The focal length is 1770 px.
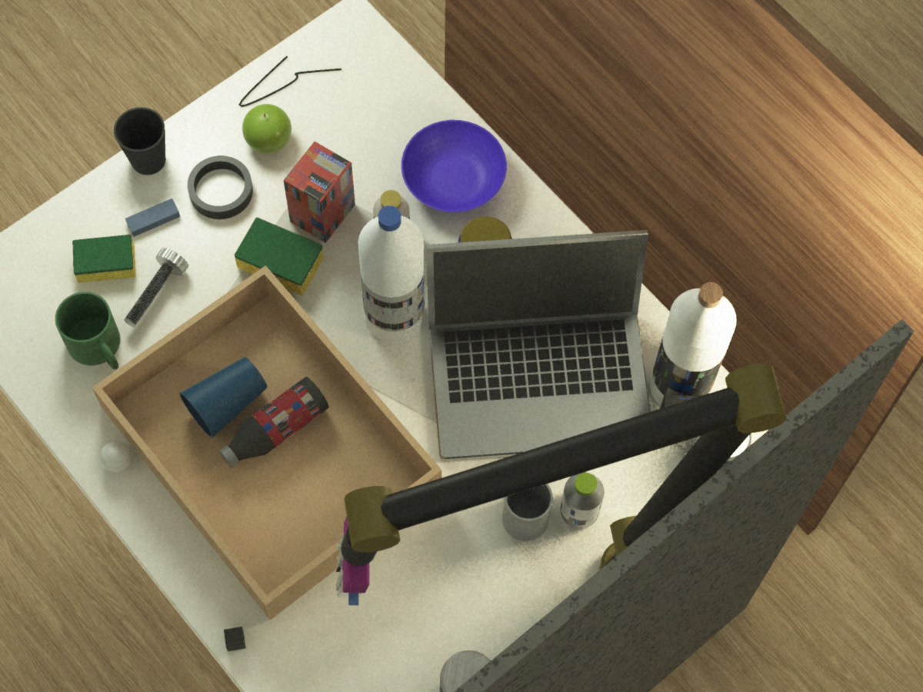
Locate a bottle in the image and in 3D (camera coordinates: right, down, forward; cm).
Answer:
(581, 500), at (16.2, 20.7, 237.8)

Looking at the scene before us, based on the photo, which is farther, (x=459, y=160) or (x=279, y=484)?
(x=459, y=160)

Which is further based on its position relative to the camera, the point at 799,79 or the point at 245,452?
the point at 245,452

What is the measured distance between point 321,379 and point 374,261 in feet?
0.86

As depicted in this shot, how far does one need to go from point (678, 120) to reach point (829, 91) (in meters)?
0.41

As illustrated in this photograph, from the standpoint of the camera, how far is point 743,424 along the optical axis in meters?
1.88

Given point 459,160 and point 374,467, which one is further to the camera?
point 459,160

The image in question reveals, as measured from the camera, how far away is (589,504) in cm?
238.2

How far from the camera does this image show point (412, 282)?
2.41 m

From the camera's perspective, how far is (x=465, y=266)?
2450 mm

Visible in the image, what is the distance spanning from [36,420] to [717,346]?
37.99 inches

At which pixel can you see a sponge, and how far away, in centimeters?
(280, 254), 257.7 centimeters

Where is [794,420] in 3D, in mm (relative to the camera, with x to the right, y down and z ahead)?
(381, 85, 2021)

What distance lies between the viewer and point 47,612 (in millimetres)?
3165

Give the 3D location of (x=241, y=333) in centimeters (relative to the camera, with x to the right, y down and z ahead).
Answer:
(-32.0, -1.8, 256.6)

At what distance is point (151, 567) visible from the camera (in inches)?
95.58

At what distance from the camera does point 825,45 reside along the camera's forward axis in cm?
367.2

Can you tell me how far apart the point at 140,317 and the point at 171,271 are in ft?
0.27

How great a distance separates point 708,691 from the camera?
3.12 metres
